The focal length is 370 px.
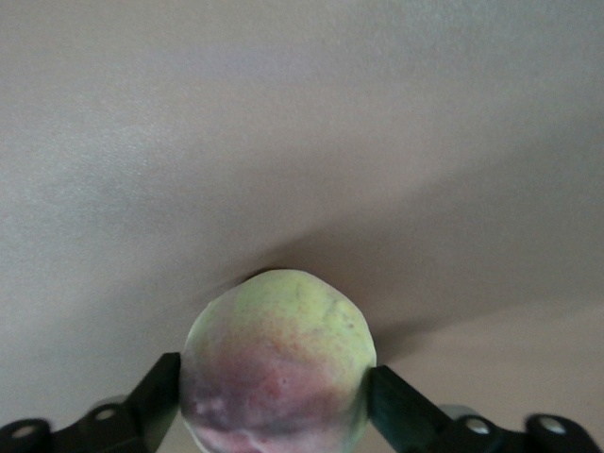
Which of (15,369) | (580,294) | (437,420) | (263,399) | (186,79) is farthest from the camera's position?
(15,369)

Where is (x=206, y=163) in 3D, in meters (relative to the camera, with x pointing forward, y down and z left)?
(0.152, -0.027, 0.041)

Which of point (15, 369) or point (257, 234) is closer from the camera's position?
point (257, 234)

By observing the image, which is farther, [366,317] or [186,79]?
[366,317]

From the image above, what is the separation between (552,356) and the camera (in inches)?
6.83

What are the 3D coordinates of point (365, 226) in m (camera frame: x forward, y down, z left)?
(0.158, 0.000, -0.026)

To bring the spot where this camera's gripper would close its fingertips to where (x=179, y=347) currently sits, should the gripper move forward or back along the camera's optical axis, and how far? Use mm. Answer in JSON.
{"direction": "forward", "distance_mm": 19}

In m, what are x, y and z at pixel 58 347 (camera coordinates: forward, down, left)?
(0.187, 0.062, 0.127)

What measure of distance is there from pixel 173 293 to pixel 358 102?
119 millimetres

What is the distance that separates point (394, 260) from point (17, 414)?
0.22 m

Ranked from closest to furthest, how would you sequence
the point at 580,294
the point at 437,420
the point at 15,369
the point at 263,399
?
1. the point at 437,420
2. the point at 263,399
3. the point at 580,294
4. the point at 15,369

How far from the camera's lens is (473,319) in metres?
0.17

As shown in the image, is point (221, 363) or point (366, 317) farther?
point (366, 317)

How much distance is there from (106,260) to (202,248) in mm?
47

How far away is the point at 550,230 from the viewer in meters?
0.15

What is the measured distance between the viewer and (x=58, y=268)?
17.1cm

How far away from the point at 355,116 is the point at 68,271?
14.9 cm

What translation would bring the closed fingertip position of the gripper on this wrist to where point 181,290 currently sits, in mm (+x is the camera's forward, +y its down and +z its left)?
(9, -30, 47)

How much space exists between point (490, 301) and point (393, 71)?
11.0cm

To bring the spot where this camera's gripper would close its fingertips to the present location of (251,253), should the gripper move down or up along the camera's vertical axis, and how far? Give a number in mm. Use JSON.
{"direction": "up", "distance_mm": 48}

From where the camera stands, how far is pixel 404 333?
0.17 m

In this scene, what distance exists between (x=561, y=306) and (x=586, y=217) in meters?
0.04

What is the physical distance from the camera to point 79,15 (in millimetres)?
137

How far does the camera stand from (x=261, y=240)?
16.2 centimetres

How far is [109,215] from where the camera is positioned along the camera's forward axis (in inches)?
6.36

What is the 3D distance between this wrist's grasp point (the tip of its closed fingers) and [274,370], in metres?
0.04

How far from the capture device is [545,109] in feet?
0.46
